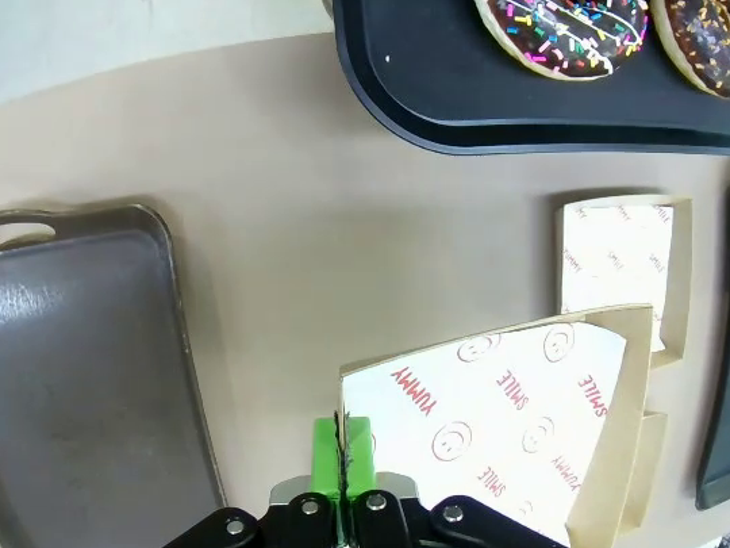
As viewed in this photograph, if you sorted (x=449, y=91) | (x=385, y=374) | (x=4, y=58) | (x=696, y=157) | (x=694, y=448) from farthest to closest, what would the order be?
(x=694, y=448) → (x=696, y=157) → (x=4, y=58) → (x=449, y=91) → (x=385, y=374)

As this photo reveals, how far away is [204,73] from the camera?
1.044ft

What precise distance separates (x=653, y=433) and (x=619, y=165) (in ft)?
0.86

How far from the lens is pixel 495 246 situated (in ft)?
1.18

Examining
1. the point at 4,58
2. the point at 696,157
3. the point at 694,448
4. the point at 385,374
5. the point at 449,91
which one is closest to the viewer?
the point at 385,374

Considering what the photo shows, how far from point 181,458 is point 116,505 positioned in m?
0.10

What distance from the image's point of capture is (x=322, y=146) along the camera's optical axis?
336 mm

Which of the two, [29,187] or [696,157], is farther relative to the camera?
[696,157]

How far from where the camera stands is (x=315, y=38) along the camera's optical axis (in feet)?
1.05

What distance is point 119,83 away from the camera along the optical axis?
31.3 cm

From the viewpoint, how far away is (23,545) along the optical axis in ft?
1.24

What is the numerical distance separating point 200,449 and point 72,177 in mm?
241

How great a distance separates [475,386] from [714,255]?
1.229ft

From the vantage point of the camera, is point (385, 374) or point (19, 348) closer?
point (385, 374)

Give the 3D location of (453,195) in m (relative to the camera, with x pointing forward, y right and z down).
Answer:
(0.350, 0.065, -0.057)

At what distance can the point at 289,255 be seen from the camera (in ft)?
1.14

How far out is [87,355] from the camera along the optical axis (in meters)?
0.35

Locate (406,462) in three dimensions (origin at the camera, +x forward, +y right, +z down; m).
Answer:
(0.158, 0.014, 0.064)

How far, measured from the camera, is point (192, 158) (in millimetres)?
329

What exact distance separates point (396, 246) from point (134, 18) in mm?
265

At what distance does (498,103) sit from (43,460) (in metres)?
0.46

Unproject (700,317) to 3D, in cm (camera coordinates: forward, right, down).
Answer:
(39.2, 32.3, 3.8)

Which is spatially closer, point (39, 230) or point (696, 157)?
point (39, 230)
